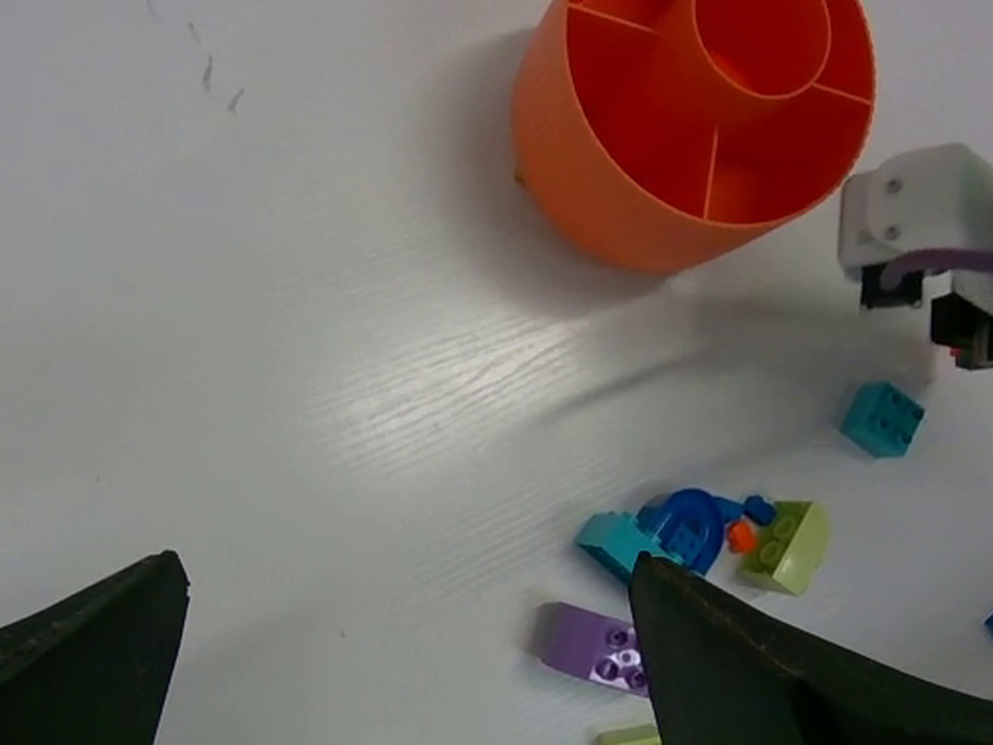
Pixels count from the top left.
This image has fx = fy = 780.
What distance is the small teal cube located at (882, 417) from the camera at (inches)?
16.8 in
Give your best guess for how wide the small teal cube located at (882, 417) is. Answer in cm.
3.5 cm
